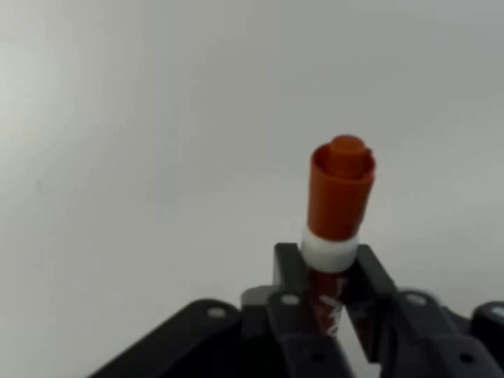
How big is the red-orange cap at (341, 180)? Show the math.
Real span ≈ 3.0 cm
Edges: (338, 240), (344, 135)
Span in pixels = √((344 − 338)² + (240 − 135)²) = 105 px
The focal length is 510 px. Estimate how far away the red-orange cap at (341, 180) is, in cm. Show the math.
Depth = focal length × real span / span in pixels = 510 × 3.0 / 105 = 14.6 cm
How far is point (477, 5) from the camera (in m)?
0.342
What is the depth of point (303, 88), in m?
0.320
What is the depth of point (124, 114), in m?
0.299
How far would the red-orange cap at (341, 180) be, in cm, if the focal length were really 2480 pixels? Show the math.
Depth = focal length × real span / span in pixels = 2480 × 3.0 / 105 = 70.9 cm
